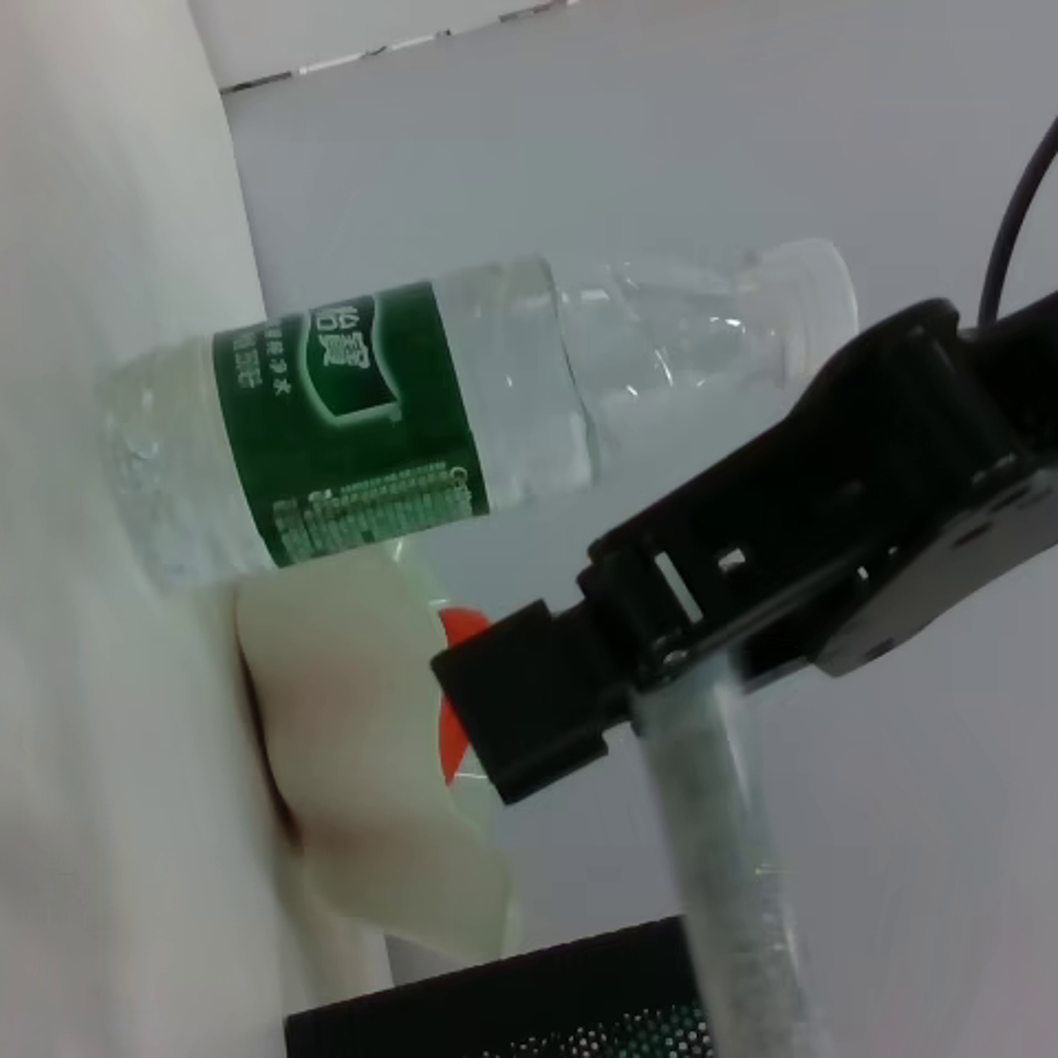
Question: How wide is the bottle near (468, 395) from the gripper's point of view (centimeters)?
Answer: 5.7 cm

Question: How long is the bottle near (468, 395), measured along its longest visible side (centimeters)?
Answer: 17.6 cm

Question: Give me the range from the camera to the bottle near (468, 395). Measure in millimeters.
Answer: 304 mm

